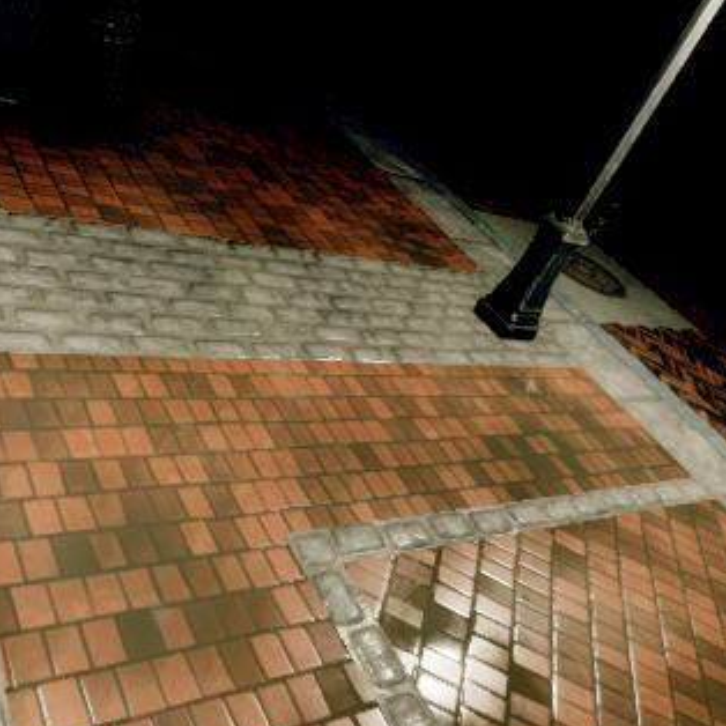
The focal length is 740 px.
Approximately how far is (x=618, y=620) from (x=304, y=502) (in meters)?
1.62

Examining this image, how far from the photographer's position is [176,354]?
368 centimetres

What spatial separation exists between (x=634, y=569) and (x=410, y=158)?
19.0 feet

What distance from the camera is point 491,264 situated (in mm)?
6825

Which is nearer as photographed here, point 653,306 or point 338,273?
point 338,273

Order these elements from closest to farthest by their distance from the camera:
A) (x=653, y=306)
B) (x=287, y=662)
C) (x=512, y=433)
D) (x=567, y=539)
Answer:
1. (x=287, y=662)
2. (x=567, y=539)
3. (x=512, y=433)
4. (x=653, y=306)

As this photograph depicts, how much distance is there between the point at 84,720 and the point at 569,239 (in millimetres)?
4346

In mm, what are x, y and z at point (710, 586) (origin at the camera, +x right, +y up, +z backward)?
(1924, -1249, -4077)

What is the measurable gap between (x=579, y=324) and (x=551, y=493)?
8.89ft

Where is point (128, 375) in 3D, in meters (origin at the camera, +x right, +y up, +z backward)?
(-1.10, -0.07, -3.41)

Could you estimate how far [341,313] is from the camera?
15.8 feet

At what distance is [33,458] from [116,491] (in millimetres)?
334

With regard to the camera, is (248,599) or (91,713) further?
(248,599)

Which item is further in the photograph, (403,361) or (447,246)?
(447,246)

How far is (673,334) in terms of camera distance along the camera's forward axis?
7.98m

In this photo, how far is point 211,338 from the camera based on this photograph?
12.9 ft

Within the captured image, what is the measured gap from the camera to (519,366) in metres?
5.31

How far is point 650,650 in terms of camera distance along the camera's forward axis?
133 inches

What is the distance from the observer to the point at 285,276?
4.90 m

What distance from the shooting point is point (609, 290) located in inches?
323

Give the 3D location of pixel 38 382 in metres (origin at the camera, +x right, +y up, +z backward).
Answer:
(-1.40, -0.09, -3.13)

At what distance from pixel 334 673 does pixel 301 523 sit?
2.37 feet

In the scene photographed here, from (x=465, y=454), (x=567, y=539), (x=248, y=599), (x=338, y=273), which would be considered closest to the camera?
(x=248, y=599)
